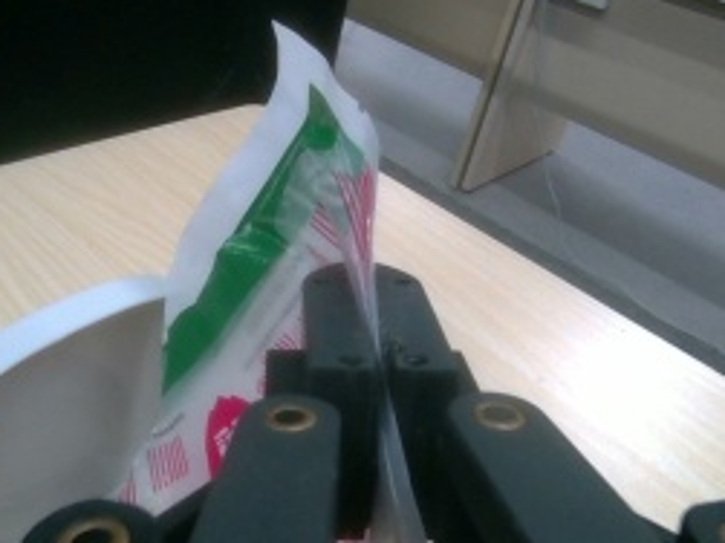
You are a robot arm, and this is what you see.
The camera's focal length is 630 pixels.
When the spot at <645, 10> and the spot at <90, 218> are compared by camera distance, the farther is the spot at <645, 10>.
Measured point to point, the spot at <154, 197> and the spot at <88, 275> are 4.1 in apart.
The camera is separated from the spot at <154, 197> by 19.0 in.
Measured from the camera, the farther of the spot at <64, 36> and the spot at <88, 275> is the spot at <64, 36>.
